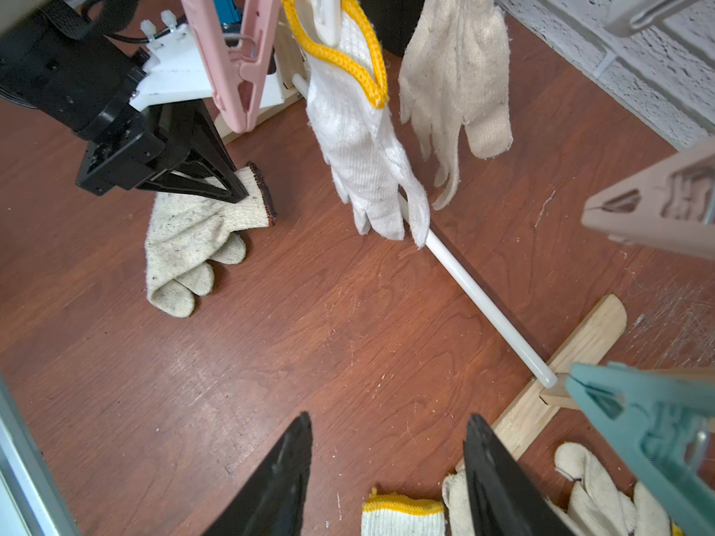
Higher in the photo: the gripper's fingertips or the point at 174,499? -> the gripper's fingertips
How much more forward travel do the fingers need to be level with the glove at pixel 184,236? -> 20.3 cm
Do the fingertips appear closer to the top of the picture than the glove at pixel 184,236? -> no
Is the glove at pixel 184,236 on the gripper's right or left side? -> left
